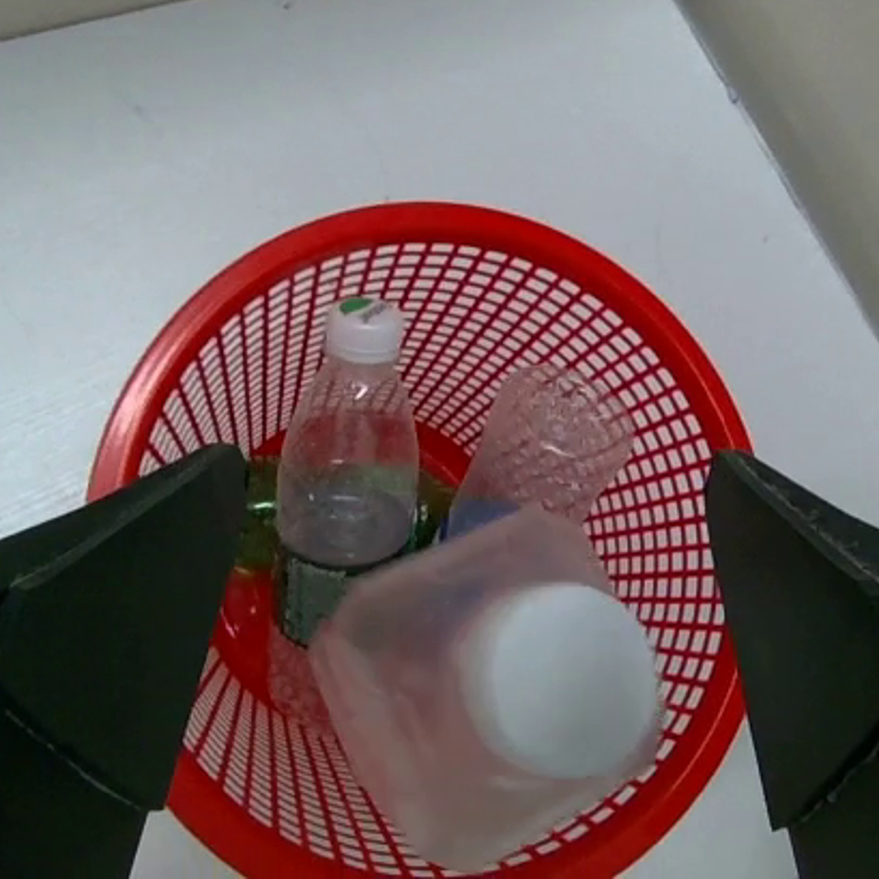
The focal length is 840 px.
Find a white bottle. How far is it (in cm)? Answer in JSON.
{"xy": [349, 465], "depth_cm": 37.7}
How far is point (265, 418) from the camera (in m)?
0.419
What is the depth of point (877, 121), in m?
0.666
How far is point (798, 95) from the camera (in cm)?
72.3
